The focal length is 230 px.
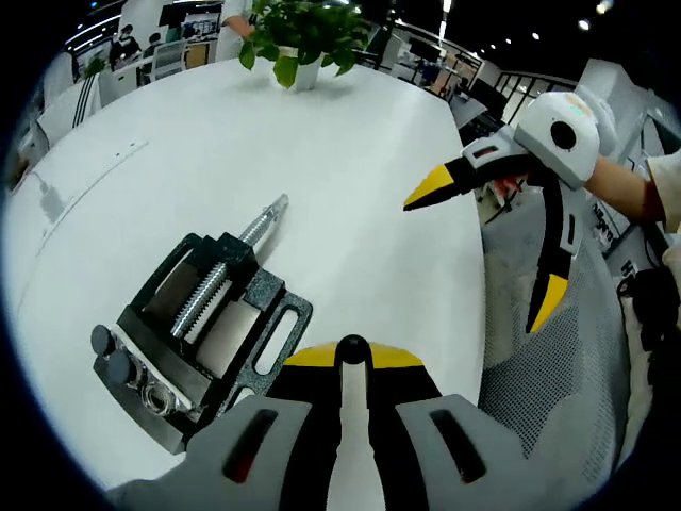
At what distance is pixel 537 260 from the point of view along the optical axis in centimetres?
21.9

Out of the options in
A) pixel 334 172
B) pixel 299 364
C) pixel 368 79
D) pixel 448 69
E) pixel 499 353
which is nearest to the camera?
pixel 299 364

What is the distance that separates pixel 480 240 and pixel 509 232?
0.165 ft

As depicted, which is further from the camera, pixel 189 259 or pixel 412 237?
pixel 412 237

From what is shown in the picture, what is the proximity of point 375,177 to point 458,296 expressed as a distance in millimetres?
199

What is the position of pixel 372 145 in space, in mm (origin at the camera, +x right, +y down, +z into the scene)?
(44, -187, 384)

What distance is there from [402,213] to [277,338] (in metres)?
0.212

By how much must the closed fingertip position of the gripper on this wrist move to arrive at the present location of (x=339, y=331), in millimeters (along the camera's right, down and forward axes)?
(-11, 9, 55)

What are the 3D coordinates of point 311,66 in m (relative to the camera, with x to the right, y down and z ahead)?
(-0.098, -0.470, 0.442)

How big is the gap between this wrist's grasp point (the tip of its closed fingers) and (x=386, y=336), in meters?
0.071

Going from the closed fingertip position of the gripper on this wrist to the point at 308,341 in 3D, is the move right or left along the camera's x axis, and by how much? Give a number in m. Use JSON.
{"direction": "left", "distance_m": 0.034}

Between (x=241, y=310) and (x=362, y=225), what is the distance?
0.522ft

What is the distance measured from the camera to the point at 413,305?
0.675ft

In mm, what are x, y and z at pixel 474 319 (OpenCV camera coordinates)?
(141, 82, 215)

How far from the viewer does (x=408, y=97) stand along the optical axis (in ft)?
2.808

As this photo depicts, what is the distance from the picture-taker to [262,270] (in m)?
0.157

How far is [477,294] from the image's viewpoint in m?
0.240

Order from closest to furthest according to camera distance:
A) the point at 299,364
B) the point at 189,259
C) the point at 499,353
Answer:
the point at 299,364, the point at 189,259, the point at 499,353

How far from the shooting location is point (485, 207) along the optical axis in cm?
216.1

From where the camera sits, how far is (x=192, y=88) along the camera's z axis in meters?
0.409

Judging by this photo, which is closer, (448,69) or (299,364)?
(299,364)

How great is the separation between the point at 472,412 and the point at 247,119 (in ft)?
1.512

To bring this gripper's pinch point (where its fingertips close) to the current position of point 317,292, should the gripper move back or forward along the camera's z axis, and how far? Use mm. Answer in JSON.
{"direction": "forward", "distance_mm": 70}

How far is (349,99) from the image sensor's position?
0.545m

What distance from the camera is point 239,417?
45mm

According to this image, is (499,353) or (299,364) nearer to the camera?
(299,364)

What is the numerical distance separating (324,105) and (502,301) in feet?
1.733
